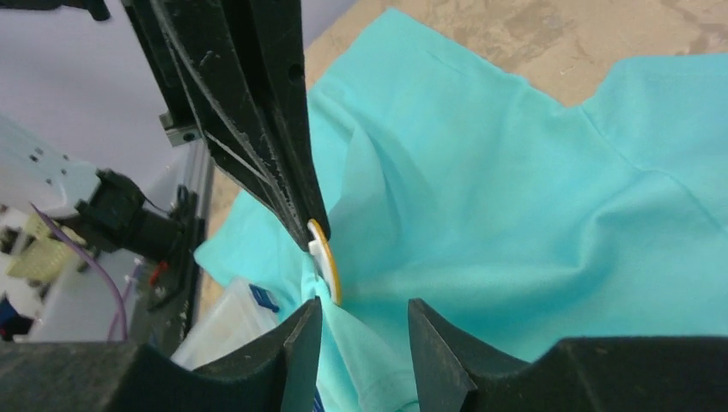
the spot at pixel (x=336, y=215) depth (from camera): 29.2 cm.
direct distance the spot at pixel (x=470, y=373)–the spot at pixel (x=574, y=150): 22.7 cm.
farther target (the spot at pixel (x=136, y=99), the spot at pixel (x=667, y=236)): The spot at pixel (x=136, y=99).
